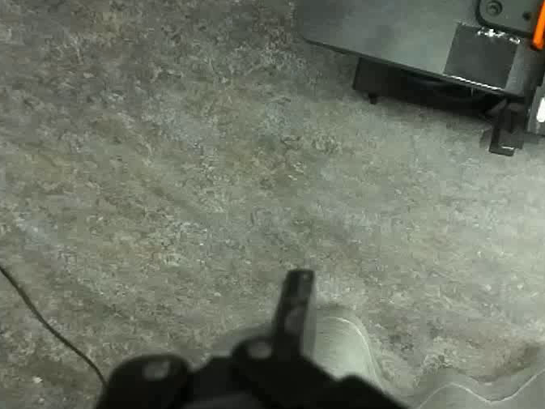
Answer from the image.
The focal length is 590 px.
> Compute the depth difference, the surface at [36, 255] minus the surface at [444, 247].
0.20 metres
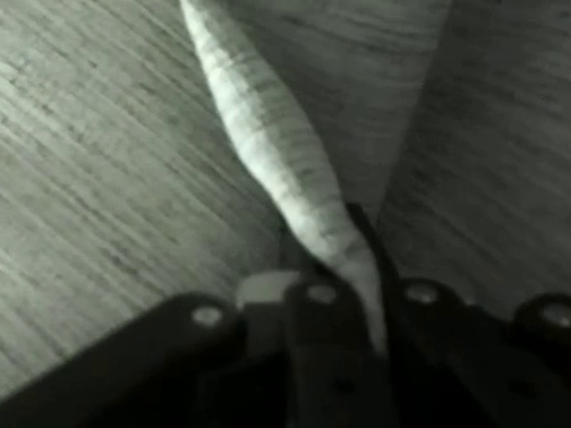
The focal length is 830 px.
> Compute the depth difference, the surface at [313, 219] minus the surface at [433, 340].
0.03 metres
